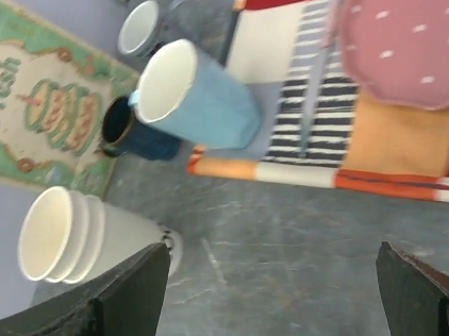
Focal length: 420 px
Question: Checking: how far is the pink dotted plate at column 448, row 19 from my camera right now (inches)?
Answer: About 13.5 inches from the camera.

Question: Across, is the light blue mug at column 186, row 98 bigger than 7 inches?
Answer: Nope

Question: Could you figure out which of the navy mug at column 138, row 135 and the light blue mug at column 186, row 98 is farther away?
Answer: The navy mug is deeper.

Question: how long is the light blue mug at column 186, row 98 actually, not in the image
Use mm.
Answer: 125 millimeters.

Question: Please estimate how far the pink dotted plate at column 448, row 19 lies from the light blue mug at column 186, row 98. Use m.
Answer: Close to 0.231 meters.

